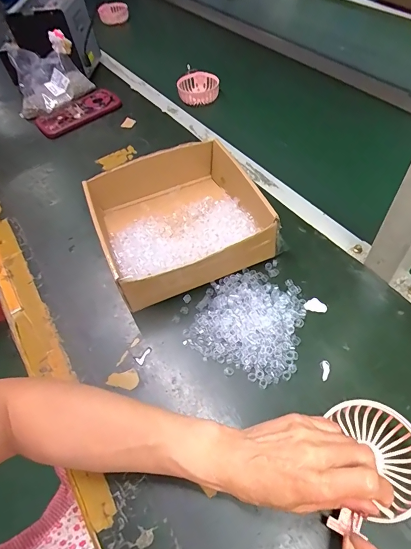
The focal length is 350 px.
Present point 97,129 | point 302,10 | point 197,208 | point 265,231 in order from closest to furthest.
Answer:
1. point 265,231
2. point 197,208
3. point 97,129
4. point 302,10

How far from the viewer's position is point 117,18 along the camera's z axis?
3.571ft

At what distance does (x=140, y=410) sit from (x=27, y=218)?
387mm

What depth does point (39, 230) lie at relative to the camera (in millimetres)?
533

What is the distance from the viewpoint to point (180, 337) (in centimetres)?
40.5

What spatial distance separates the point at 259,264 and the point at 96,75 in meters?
0.684

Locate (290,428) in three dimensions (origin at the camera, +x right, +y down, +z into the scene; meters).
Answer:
(0.070, 0.128, 0.292)

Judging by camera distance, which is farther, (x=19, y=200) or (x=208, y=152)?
(x=19, y=200)

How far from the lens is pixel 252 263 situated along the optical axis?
0.448 meters

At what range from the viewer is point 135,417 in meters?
0.314

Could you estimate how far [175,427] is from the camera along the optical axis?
0.313 m

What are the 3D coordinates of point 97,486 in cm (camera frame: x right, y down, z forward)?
(-10.1, 19.7, 32.8)

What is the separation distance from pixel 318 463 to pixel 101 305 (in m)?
0.305

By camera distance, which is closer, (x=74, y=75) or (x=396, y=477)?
(x=396, y=477)

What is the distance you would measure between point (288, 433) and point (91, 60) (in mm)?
913

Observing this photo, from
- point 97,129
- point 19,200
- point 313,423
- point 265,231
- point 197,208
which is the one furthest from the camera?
point 97,129

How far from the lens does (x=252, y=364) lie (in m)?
0.375

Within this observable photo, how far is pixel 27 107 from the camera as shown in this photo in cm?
71.4

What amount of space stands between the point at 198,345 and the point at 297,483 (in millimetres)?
173

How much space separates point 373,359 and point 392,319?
5.7 cm

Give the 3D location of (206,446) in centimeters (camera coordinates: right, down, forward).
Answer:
(0.1, 14.7, 30.2)

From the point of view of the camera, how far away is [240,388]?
36.7 centimetres

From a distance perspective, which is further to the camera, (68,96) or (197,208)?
(68,96)
